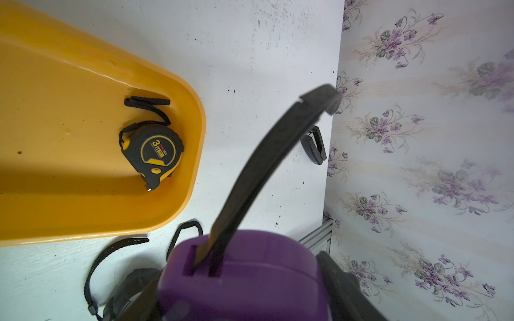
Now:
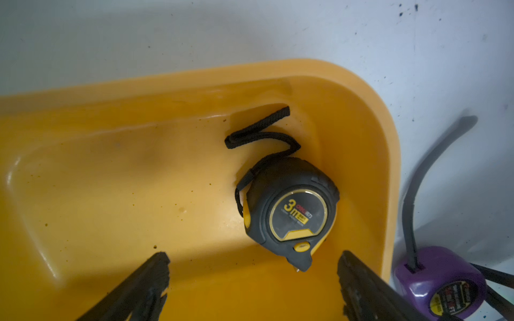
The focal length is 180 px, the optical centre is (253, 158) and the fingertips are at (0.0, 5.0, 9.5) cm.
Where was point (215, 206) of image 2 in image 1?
[99, 138]
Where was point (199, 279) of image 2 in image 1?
[55, 195]
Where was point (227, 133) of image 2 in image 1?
[127, 96]
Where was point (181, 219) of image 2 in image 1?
[62, 137]
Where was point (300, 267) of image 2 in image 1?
[151, 186]
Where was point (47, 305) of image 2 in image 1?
out of view
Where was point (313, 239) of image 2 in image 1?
[163, 168]
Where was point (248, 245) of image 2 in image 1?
[114, 177]
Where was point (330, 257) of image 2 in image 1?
[170, 191]
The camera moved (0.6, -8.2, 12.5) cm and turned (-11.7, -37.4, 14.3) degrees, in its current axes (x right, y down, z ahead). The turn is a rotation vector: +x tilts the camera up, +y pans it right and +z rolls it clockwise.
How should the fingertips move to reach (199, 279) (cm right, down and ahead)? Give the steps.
Match in image 1: (55, 195)
Lens distortion: small
With the camera's turn undone = (55, 195) rotated by (11.7, 37.4, -14.3) degrees = (227, 172)
Parallax in y = 172 − 279 = -107 px
Pixels from centre = 172 − 158 = 14 px
Depth = (focal length × move down − pixels from centre × move ahead) ÷ parallax = (180 × (-8.2) − 14 × 12.5) ÷ (-107) = (-1476 − 175) ÷ (-107) = -1651 ÷ (-107) = 15.4 cm
Right of the camera ≈ -4.7 cm
Down from the camera ≈ 9.7 cm
From the fingertips = (right, down, depth) − fingertips = (-4.7, 9.7, 15.4) − (0.0, 5.0, 9.5) = (-4.7, 4.7, 5.9) cm
Between the fingers? no
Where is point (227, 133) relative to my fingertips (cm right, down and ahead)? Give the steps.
Match in image 1: (127, 96)
Lens distortion: small, but non-square pixels can throw off triangulation
Depth ≈ 13.1 cm
Right of the camera = (x − centre x) × depth ÷ focal length = (227 − 253) × 13.1 ÷ 180 = -1.9 cm
Down from the camera = (y − centre y) × depth ÷ focal length = (133 − 158) × 13.1 ÷ 180 = -1.8 cm
From the fingertips = (right, down, depth) − fingertips = (-1.9, -1.8, 13.1) − (0.0, 5.0, 9.5) = (-1.9, -6.8, 3.6) cm
Between the fingers? no
